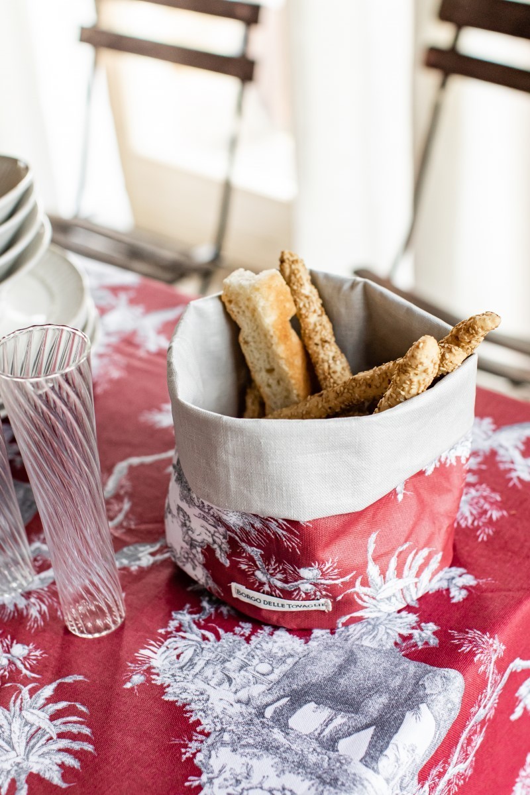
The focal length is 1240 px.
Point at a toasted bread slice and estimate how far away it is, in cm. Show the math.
Position in the image: (268, 335)
Edge pixels: (246, 270), (291, 404)
Size in pixels = sqrt((291 - 246)**2 + (404 - 270)**2) = 141 px
Physical size ~ 9.0 cm
Distance = focal length * physical size / size in pixels = 1240 * 9.0 / 141 = 79.1 cm
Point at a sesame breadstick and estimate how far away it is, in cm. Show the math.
Position in the image: (315, 322)
Edge pixels: (286, 251), (337, 385)
Size in pixels = sqrt((337 - 286)**2 + (385 - 251)**2) = 143 px
Physical size ~ 9.3 cm
Distance = focal length * physical size / size in pixels = 1240 * 9.3 / 143 = 80.6 cm
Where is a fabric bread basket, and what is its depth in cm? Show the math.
Position in the image: (313, 472)
Edge pixels: (263, 620), (377, 286)
Size in pixels = sqrt((377 - 263)**2 + (620 - 286)**2) = 353 px
Physical size ~ 20.9 cm
Distance = focal length * physical size / size in pixels = 1240 * 20.9 / 353 = 73.4 cm
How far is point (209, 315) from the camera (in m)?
0.802
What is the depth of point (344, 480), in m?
0.700
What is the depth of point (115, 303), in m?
1.148
